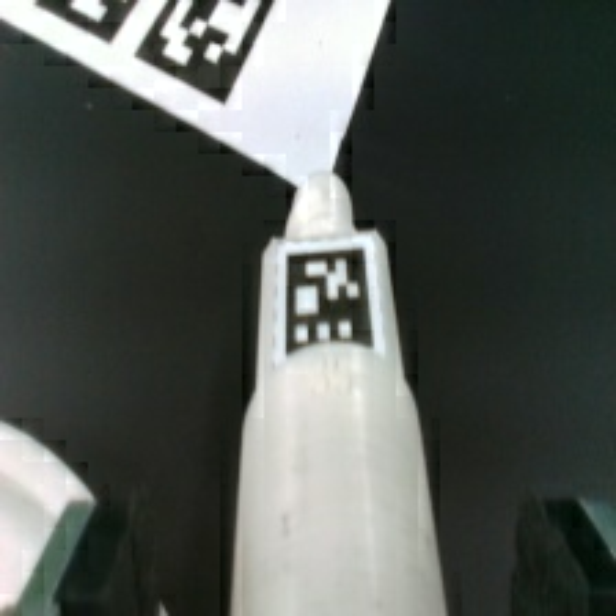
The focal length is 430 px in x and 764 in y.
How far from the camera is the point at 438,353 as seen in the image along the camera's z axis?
5.34 inches

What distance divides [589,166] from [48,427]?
19.0 centimetres

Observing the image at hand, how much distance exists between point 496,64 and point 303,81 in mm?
80

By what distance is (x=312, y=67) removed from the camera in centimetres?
18.3

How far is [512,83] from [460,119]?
26mm

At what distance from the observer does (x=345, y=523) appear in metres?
0.075

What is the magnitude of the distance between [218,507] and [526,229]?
0.114m

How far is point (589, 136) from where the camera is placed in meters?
0.165

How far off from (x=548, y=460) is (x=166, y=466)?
109 millimetres

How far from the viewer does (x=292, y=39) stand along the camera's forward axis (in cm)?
18.9

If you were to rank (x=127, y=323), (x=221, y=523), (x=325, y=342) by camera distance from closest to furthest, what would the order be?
(x=325, y=342) → (x=221, y=523) → (x=127, y=323)

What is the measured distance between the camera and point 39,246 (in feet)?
0.512

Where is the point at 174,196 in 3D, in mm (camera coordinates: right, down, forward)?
(-51, -22, 162)

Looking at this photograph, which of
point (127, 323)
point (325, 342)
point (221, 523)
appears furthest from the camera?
point (127, 323)

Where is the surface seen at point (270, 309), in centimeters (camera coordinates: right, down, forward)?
(-1.0, 0.1, 10.2)

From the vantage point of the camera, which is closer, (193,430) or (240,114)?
(193,430)

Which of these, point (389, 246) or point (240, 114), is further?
point (240, 114)

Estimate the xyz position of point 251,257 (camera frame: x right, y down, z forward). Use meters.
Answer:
(-0.021, -0.009, 0.151)

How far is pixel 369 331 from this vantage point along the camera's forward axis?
0.096 metres

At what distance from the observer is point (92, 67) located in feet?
0.616

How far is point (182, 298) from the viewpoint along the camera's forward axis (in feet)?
0.480

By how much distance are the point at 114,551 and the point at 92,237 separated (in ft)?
0.344

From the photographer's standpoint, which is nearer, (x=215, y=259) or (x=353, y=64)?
(x=215, y=259)
